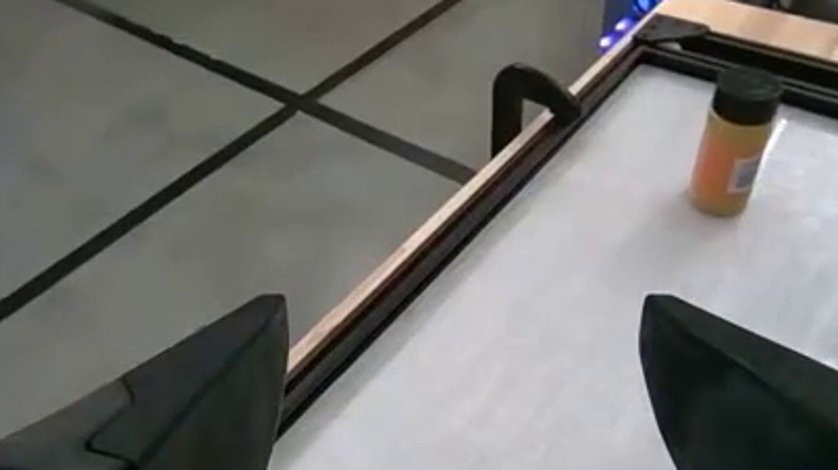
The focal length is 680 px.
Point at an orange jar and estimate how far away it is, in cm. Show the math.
Position in the image: (741, 121)
Edges: (715, 215), (754, 71)
Span in pixels = √((754 - 715)² + (215 - 71)²) = 149 px
Real span ≈ 11.6 cm
Distance = focal length × real span / span in pixels = 680 × 11.6 / 149 = 52.9 cm
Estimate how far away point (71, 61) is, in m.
2.716
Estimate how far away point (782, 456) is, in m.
0.073
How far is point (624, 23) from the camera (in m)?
1.838
